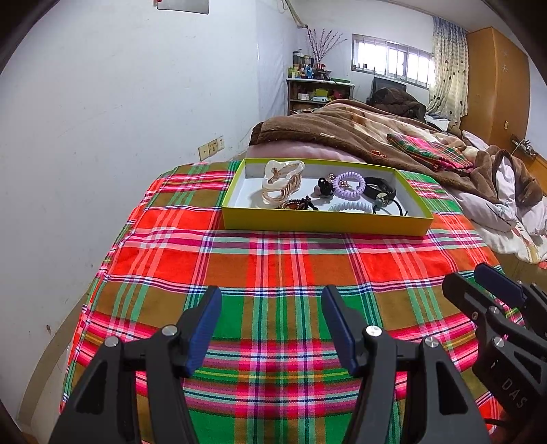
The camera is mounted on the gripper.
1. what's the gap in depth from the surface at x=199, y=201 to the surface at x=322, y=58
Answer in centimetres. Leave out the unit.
152.8
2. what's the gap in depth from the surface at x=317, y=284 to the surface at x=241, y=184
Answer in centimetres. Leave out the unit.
13.9
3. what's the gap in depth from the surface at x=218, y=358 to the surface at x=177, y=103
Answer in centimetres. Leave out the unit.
70.0
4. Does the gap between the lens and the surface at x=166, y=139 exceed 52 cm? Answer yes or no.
Yes.
